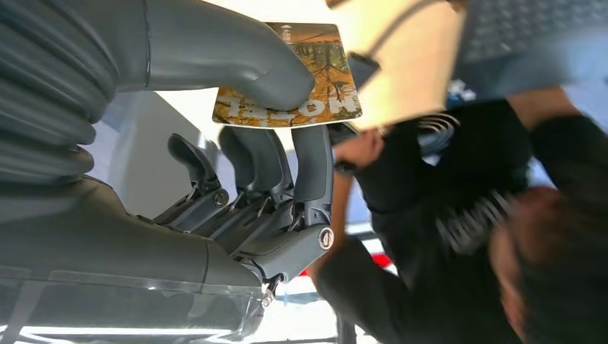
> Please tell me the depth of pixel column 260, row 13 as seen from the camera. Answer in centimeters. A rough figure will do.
32 centimeters
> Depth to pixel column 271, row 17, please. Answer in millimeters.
320 millimeters
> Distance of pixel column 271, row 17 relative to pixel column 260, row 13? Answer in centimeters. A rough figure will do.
1 centimeter
